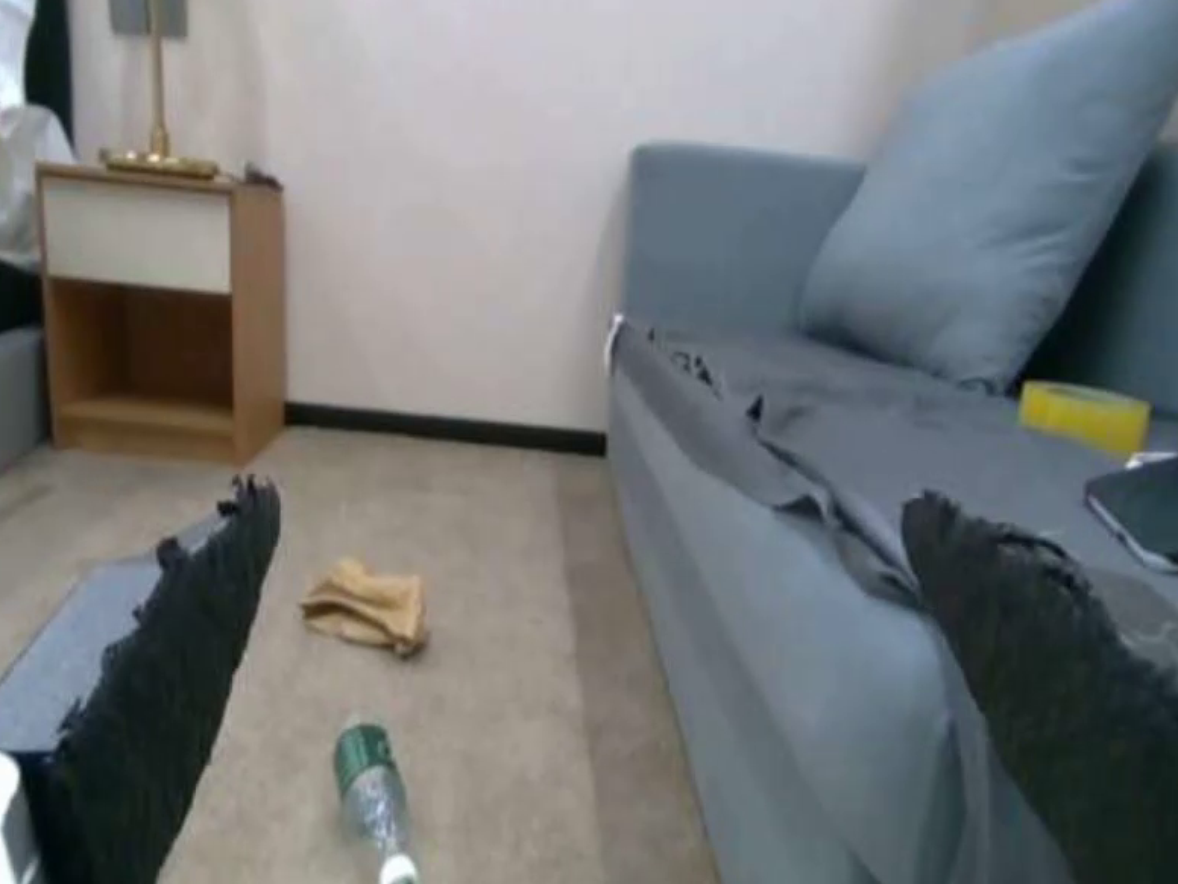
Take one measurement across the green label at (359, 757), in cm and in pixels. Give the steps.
Real span ≈ 5.3 cm
Edge pixels: (335, 764), (391, 750)
Span in the image = √((391 - 335)² + (764 - 750)²) = 58 px
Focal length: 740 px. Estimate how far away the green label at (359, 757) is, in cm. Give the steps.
Depth = focal length × real span / span in the image = 740 × 5.3 / 58 = 67.6 cm
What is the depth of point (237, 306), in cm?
153.4
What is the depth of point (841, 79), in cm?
171.5
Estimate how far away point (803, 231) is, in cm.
162.0
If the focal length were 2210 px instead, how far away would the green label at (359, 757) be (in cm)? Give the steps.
Depth = focal length × real span / span in the image = 2210 × 5.3 / 58 = 201.9 cm
